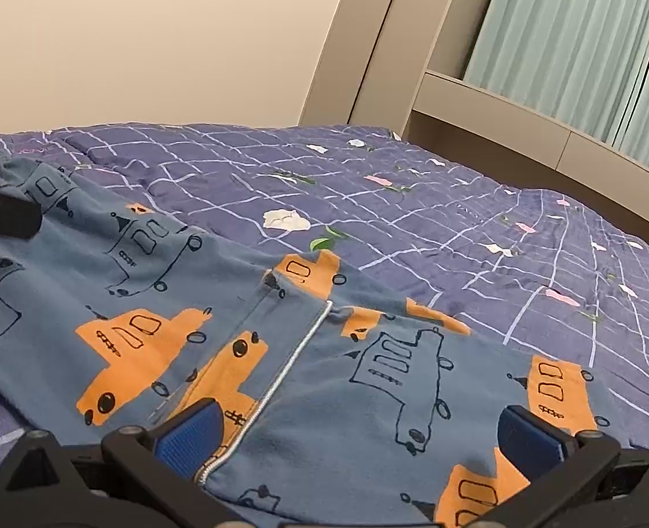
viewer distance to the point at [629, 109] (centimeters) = 168.9
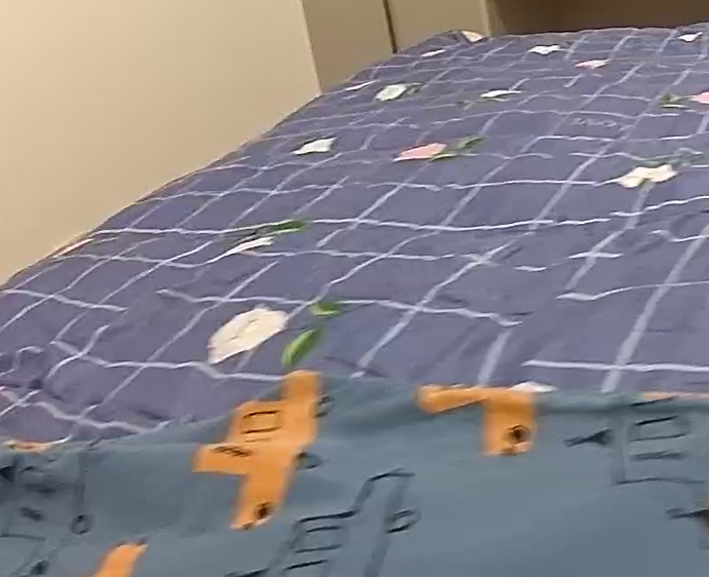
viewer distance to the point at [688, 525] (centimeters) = 19.4
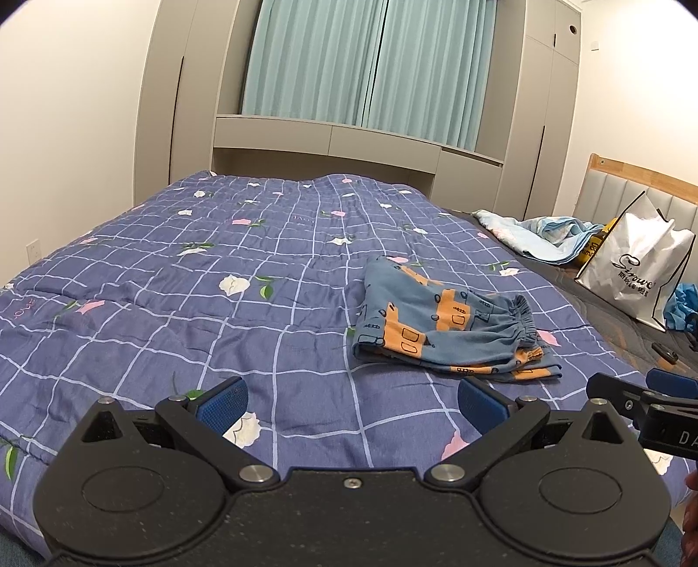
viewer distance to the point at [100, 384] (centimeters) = 20.3
